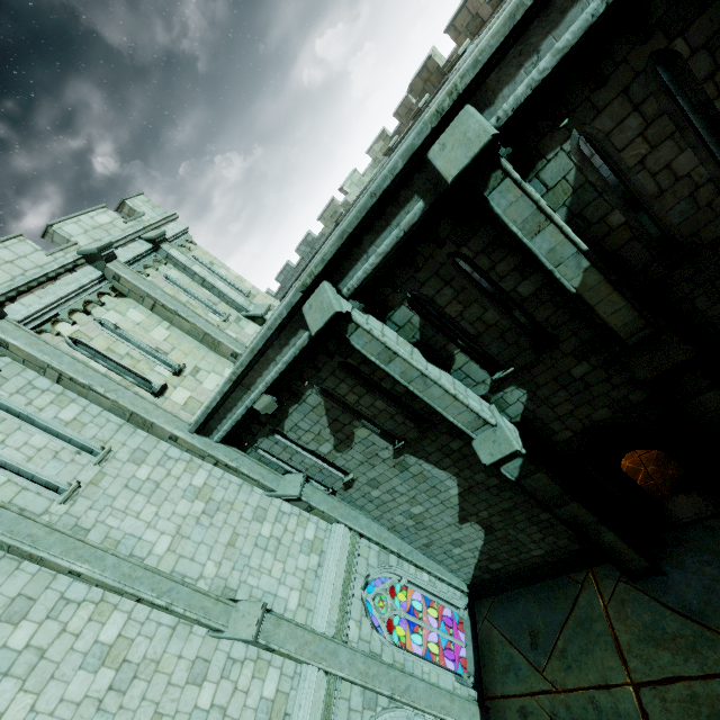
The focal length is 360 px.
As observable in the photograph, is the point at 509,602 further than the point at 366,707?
Yes

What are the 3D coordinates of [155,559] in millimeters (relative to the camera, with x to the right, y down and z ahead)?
(-4265, 4171, 7520)

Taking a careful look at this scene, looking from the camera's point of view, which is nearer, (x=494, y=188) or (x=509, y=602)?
(x=494, y=188)

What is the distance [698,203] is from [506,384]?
3.96 m

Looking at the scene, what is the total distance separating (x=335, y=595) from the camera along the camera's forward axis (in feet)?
29.2

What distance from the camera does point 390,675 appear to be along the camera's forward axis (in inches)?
332

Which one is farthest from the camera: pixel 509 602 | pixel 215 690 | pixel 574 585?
pixel 509 602

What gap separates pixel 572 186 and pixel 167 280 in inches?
479

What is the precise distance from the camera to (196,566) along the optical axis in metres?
7.84

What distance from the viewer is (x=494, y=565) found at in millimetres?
10859

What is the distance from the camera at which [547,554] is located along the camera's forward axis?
10070 mm

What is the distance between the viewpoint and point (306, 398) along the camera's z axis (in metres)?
8.40

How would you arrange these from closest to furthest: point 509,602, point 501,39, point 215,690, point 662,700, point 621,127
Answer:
1. point 501,39
2. point 621,127
3. point 215,690
4. point 662,700
5. point 509,602

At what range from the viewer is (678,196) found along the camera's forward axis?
5.08 metres

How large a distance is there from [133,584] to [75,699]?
1.60 m

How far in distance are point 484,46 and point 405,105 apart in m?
26.1

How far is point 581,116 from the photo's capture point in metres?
4.71

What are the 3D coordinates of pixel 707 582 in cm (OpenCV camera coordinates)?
(742, 475, 770)

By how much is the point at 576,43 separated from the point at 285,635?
10819mm

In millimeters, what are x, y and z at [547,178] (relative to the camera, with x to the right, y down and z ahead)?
(2689, -2608, 5168)

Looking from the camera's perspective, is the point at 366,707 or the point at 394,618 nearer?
the point at 366,707

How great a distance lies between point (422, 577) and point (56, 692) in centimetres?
873

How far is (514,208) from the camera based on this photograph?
16.5 feet
